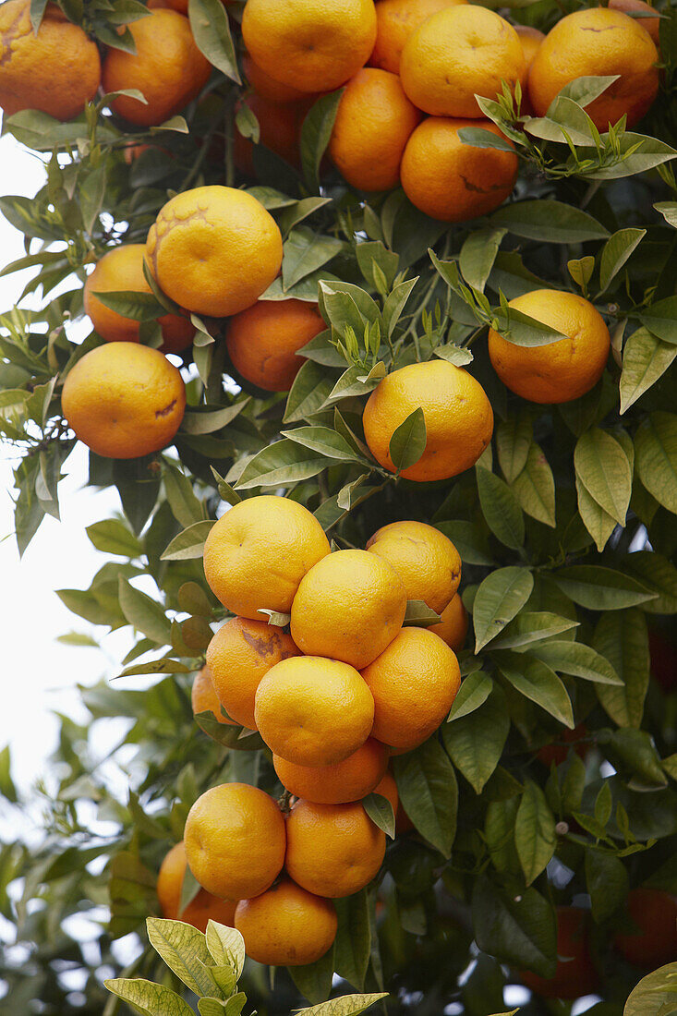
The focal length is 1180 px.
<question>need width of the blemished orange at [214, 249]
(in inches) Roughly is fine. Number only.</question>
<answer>3</answer>
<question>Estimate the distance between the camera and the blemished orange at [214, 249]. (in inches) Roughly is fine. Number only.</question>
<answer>25</answer>
